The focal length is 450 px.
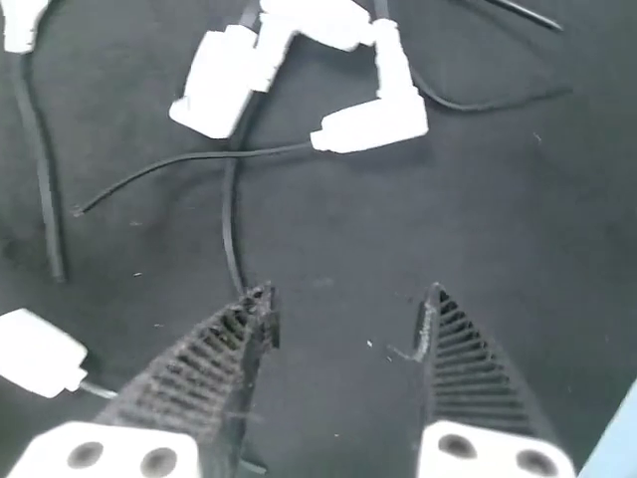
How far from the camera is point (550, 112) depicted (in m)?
0.259

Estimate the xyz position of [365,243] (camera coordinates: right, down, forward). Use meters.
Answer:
(0.031, 0.007, 0.267)

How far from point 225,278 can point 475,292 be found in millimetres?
150

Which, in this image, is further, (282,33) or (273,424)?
(273,424)

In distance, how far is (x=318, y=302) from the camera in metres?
0.271

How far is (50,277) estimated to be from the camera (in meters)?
0.265

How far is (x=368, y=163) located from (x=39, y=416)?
0.252 metres

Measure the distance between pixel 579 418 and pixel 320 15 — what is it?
11.19 inches

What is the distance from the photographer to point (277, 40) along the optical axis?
0.786ft

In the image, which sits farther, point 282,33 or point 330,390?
point 330,390

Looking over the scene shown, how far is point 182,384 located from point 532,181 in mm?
240

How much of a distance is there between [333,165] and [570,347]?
18.3 cm

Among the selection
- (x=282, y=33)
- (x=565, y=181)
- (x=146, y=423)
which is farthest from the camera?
(x=565, y=181)

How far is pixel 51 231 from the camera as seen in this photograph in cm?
26.2

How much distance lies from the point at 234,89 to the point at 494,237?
171 mm

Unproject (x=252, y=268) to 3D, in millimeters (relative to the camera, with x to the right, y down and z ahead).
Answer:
(-36, 21, 267)

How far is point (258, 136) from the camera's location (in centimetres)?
25.7

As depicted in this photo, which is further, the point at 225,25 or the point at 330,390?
the point at 330,390

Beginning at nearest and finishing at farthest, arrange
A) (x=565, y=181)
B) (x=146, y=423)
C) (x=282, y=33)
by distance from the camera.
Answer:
(x=146, y=423) → (x=282, y=33) → (x=565, y=181)

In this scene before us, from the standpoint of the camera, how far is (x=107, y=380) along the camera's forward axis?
0.276 m

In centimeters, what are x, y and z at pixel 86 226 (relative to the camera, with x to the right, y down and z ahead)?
(-13.1, -0.3, 26.2)

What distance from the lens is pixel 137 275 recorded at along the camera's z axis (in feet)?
0.875

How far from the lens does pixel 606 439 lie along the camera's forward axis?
28.6cm
